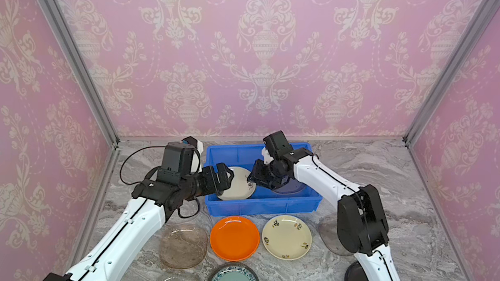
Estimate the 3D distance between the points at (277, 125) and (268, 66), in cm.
26.8
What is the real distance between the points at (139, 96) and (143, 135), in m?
0.202
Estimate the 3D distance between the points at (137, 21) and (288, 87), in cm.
52.4
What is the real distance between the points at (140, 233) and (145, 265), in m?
0.441
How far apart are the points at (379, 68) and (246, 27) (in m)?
0.467
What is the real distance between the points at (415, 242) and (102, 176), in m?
1.119
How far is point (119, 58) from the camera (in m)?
1.008
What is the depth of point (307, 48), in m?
0.974
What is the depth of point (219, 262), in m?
0.916
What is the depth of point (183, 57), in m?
1.007
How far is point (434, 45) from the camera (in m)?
0.966
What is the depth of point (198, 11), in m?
0.888
